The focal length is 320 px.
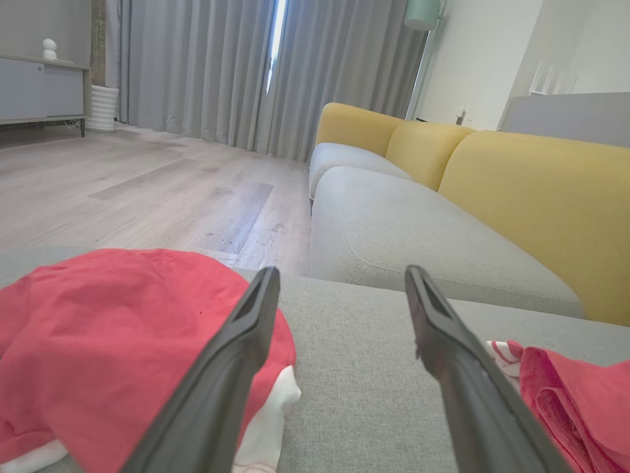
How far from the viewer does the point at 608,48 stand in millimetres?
1380

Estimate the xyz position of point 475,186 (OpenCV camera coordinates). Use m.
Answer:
(0.652, -0.204, 1.261)

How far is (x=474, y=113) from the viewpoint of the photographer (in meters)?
1.993

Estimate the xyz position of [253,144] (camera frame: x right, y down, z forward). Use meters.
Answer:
(-0.649, -0.980, 3.546)

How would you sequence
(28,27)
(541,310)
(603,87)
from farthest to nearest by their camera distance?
(28,27) → (603,87) → (541,310)

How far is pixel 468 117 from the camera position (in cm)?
205.3

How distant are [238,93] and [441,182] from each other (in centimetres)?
256.5

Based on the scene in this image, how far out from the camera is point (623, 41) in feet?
4.261

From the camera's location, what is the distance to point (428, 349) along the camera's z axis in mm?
79

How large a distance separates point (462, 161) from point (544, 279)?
35.73 inches

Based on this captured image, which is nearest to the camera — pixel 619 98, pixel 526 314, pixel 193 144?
pixel 526 314

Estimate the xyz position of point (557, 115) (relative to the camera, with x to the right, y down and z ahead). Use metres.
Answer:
(1.046, -0.523, 1.304)

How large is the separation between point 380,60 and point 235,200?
2424 millimetres

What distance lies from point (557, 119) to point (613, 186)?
814 mm

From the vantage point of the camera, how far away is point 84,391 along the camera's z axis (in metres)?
0.157

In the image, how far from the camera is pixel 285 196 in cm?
211.7

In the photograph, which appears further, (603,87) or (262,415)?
(603,87)

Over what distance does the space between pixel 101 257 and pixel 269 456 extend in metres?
0.174

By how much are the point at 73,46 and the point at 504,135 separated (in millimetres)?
3193

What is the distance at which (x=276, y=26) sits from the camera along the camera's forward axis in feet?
10.425

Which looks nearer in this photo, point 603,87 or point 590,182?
point 590,182

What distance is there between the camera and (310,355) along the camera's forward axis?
0.260 metres

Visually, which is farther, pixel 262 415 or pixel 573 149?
pixel 573 149
